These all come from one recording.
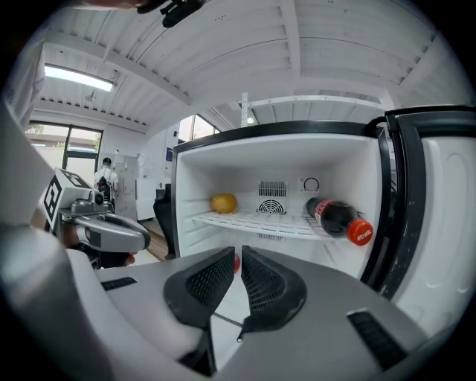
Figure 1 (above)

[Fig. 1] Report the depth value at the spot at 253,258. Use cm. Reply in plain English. 8.3 cm.
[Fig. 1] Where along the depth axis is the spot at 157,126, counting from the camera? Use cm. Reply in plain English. Depth: 237.6 cm.
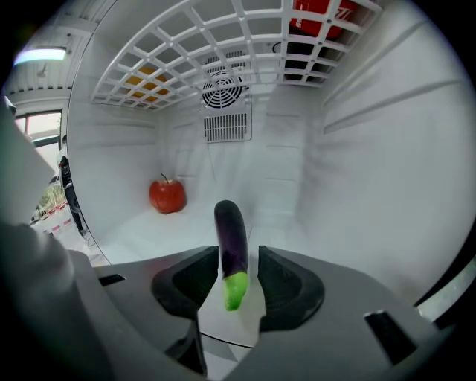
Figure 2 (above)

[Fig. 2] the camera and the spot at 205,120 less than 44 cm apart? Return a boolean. true
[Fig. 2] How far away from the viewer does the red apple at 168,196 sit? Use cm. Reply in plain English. Estimated at 21.4 cm.
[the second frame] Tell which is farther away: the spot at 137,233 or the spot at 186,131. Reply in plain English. The spot at 186,131 is further away.
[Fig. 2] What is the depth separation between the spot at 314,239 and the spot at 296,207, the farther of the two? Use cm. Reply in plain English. 6.3 cm farther.
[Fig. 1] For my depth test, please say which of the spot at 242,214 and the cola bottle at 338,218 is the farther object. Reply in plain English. The spot at 242,214 is the farther one.
